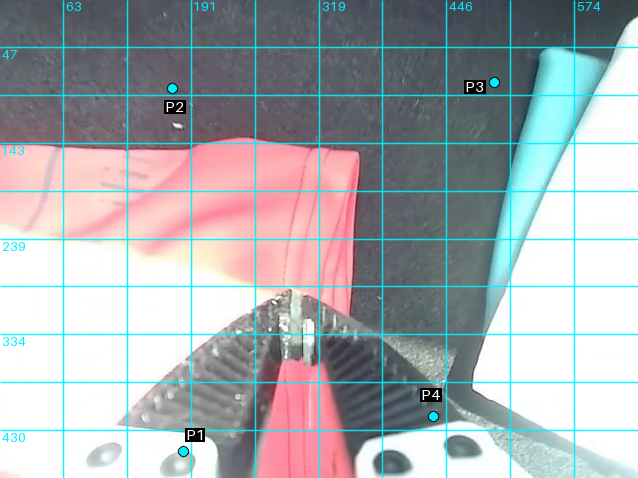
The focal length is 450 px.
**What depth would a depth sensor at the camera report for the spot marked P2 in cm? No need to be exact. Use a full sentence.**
The depth of the spot marked P2 is 20 centimetres.

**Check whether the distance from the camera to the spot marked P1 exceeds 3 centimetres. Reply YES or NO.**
YES

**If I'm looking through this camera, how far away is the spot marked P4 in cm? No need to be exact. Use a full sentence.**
The camera's distance to the spot marked P4 comes out to 9 centimetres.

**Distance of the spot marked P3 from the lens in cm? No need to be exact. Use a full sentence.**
The distance between the lens and the spot marked P3 is 20 centimetres.

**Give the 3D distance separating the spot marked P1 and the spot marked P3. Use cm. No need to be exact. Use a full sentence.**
The real-world distance between the spot marked P1 and the spot marked P3 is approximately 19 centimetres.

